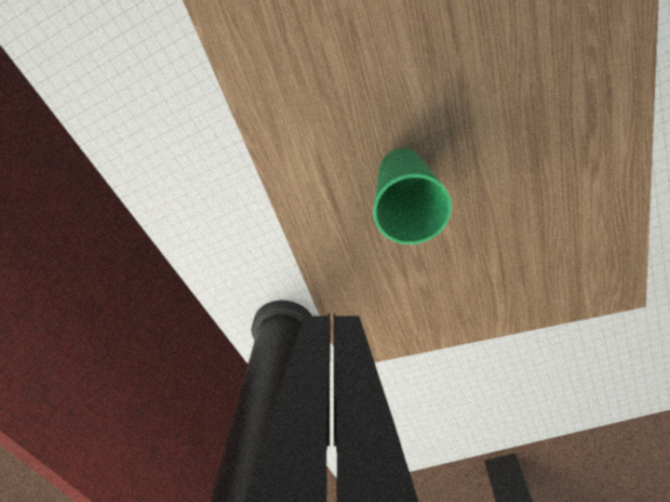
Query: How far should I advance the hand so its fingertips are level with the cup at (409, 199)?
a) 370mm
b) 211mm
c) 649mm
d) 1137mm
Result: a)
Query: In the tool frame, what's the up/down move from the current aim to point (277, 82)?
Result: up: 9mm
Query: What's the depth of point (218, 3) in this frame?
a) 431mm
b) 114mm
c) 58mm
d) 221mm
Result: a)
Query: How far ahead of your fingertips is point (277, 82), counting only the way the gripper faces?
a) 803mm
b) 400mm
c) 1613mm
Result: b)
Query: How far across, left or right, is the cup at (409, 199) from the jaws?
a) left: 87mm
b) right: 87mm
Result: b)
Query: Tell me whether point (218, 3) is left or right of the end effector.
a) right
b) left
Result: b)
